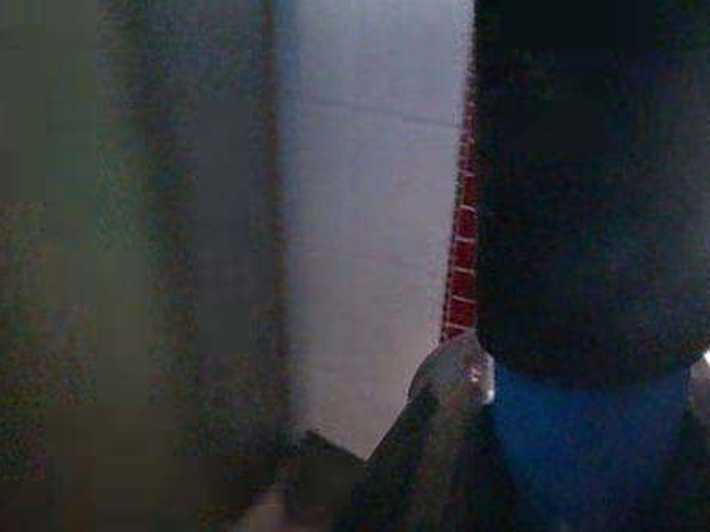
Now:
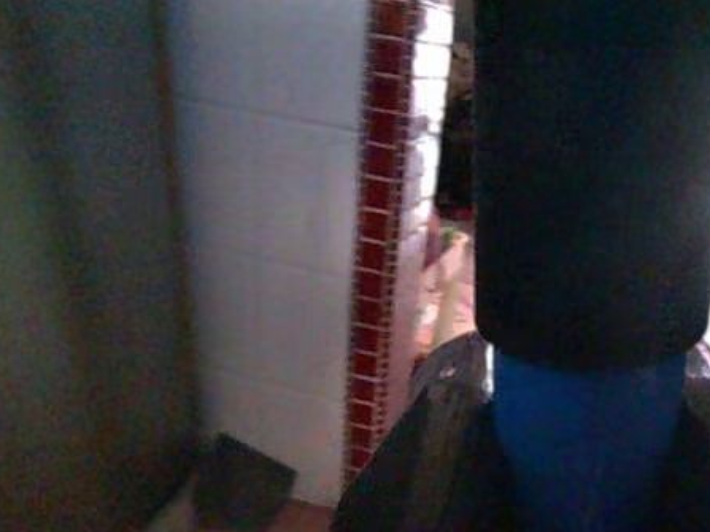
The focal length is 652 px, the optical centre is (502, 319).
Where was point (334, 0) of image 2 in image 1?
out of view
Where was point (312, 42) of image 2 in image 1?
[415, 36]
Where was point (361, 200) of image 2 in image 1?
[458, 199]
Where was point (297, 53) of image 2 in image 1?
[400, 48]
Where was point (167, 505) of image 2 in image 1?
[257, 500]
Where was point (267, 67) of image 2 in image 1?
[369, 63]
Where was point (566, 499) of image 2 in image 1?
on the gripper
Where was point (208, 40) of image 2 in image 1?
[311, 37]
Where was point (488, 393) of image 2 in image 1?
on the gripper
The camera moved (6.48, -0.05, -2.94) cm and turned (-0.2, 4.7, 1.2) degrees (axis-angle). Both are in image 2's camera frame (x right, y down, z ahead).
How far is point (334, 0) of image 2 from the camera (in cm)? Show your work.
Same point in image 1: out of view, so can't triangulate
Depth by eye ≈ 87.4 cm
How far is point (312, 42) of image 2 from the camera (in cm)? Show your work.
Same point in image 1: (415, 36)
Lens distortion: small
With the camera's turn undone = (415, 36) rotated by (0.2, -4.7, -1.2) degrees = (354, 32)
Shift in x = 354 − 312 = 42 px
Pixels from centre = 354 − 502 = -148 px
Depth = (focal length × move right − pixels from centre × move ahead) / shift = (652 × 6.48 − (-148) × (-2.94)) / 42 = (4224.96 − 435.12) / 42 = 3789.84 / 42 = 90.2 cm
